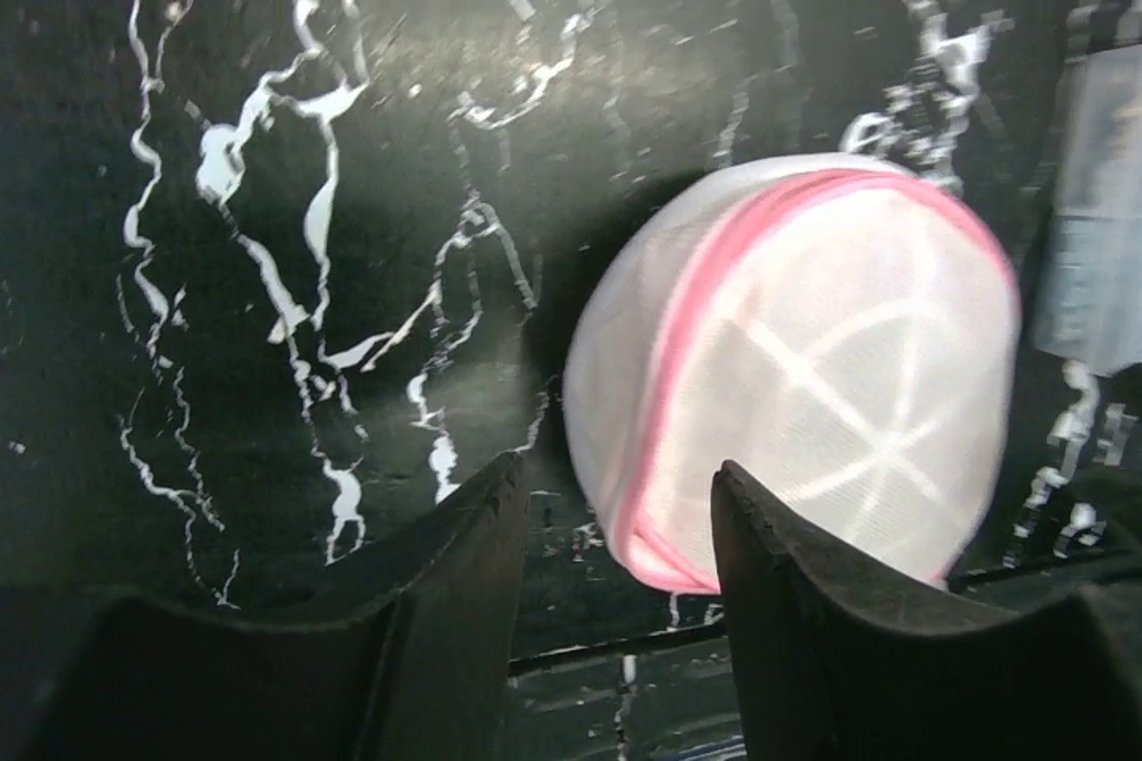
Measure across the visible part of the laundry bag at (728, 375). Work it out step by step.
Real size ≈ 15.3 cm
Edge pixels: (564, 382), (1012, 363)
Size in the image = √((1012 − 564)² + (382 − 363)²) = 448 px
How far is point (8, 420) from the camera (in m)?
0.191
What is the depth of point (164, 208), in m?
0.189
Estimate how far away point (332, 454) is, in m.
0.224
